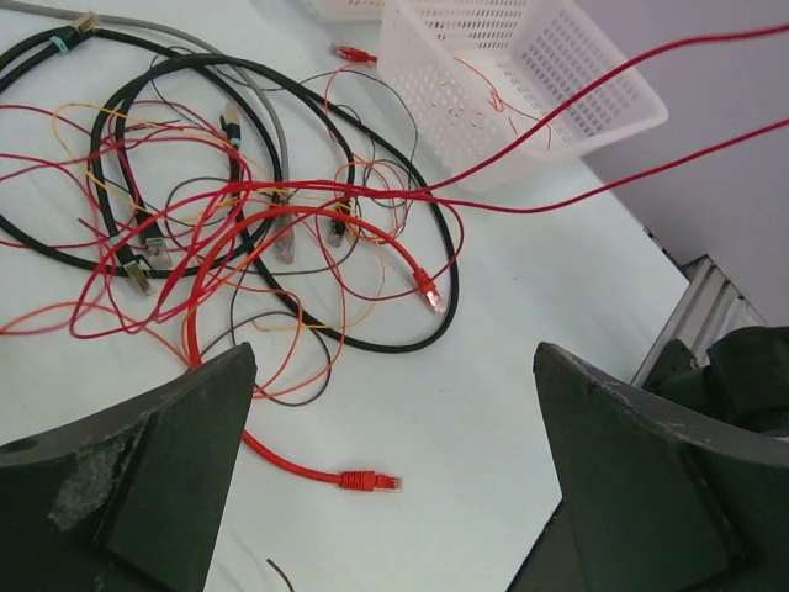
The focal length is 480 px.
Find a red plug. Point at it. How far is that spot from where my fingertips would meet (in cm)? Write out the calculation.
Where the fingertips would meet: pixel (392, 356), depth ~ 14.9 cm
Red plug: pixel (367, 481), depth ~ 33.0 cm
Ahead = object depth - fingertip depth = 33.0 - 14.9 = 18.1 cm
Right of the fingertips ~ -1.9 cm
Down from the fingertips ~ 10.7 cm
Total distance = sqrt(ahead**2 + right**2 + down**2) = sqrt(18.1**2 + (-1.9)**2 + 10.7**2) = 21.1 cm
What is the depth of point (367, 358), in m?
0.382
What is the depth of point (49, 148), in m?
0.344
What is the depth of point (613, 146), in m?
0.701
